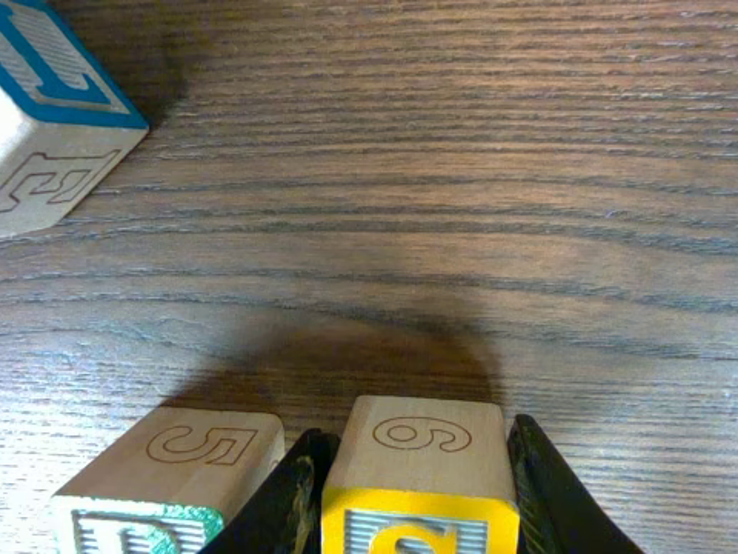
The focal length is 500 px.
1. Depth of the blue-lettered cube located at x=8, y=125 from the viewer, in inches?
about 2.8 inches
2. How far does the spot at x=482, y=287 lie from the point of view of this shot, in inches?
about 3.8 inches
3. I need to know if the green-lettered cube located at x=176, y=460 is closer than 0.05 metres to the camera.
no
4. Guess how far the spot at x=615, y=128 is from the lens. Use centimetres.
about 8.7 centimetres
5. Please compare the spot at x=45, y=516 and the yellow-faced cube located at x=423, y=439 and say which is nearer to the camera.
the yellow-faced cube located at x=423, y=439
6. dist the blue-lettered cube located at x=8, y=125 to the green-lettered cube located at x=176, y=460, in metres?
about 0.060 metres
